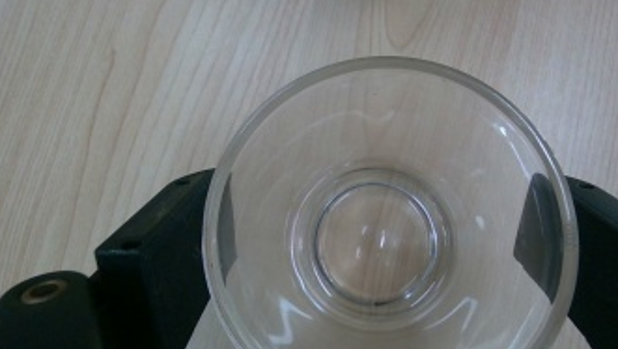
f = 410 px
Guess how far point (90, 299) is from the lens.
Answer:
approximately 6.7 centimeters
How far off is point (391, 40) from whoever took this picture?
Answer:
approximately 17.6 centimeters
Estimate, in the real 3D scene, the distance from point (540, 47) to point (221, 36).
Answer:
approximately 14.0 centimeters
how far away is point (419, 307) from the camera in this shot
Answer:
approximately 13.9 centimeters
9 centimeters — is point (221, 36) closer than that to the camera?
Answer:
no
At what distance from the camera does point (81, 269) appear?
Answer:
approximately 18.2 centimeters
